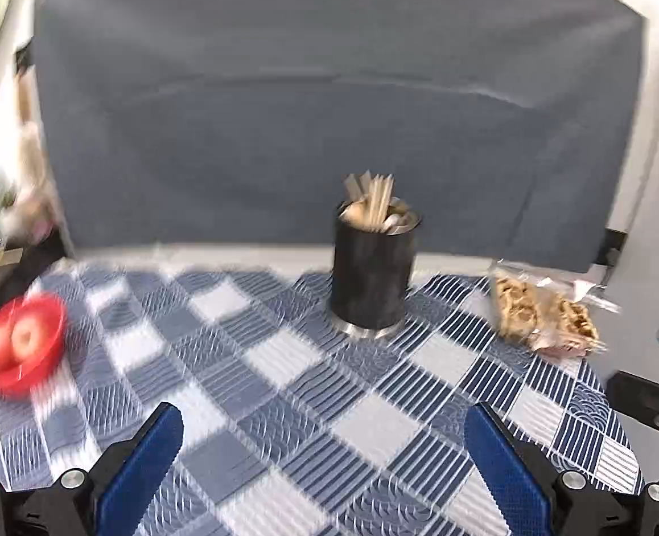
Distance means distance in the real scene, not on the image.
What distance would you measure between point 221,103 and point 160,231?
27.7cm

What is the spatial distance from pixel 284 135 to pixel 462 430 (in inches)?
19.30

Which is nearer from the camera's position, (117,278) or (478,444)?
(478,444)

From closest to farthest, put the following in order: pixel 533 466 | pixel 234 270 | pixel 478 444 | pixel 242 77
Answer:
pixel 533 466 < pixel 478 444 < pixel 242 77 < pixel 234 270

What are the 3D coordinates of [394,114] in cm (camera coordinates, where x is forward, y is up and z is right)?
(51.2, 24.5, 10.3)

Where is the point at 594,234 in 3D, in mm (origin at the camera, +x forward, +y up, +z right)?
(603, 91, 576)

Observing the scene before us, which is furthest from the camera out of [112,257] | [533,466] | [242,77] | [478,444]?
[112,257]

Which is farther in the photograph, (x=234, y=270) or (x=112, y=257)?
(x=112, y=257)

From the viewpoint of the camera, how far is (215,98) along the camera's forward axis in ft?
1.628

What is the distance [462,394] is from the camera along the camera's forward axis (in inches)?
15.32

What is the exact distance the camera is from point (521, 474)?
0.225 ft

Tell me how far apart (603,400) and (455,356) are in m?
0.252

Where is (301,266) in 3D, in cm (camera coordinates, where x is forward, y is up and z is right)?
(61.2, 0.3, -4.8)

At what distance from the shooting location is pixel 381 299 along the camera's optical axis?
1.422ft

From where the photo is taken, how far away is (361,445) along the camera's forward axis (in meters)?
0.328

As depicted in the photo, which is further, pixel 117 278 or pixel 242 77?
pixel 117 278

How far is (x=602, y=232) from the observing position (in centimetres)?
59.9

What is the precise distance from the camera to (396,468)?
1.004ft

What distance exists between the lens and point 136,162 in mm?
548

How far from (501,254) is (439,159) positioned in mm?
239

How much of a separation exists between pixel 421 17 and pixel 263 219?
0.441m

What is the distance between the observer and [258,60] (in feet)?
1.531

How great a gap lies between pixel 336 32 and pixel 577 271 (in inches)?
27.07
